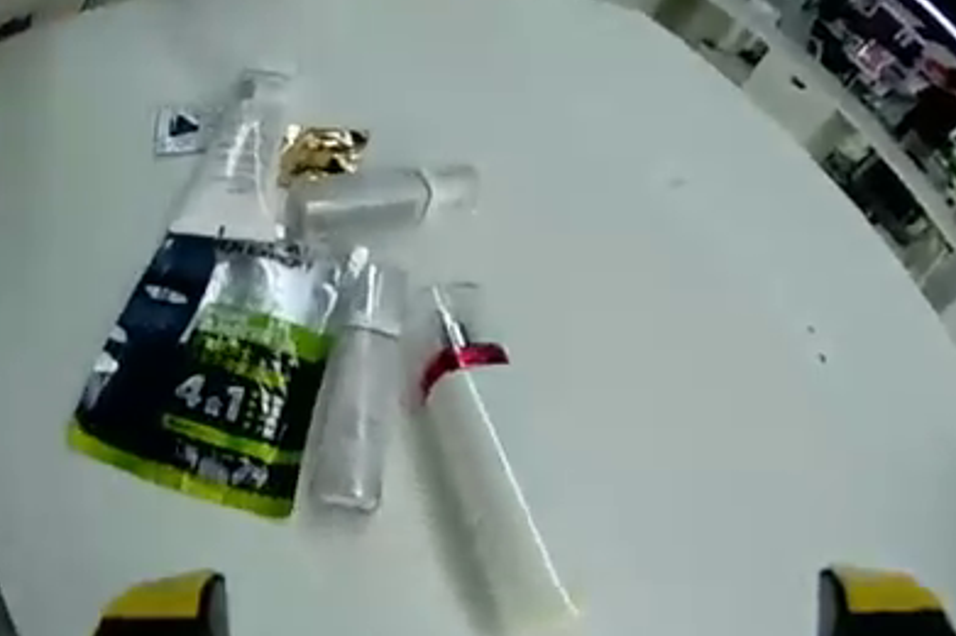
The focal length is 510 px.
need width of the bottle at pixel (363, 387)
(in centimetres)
~3.2 cm
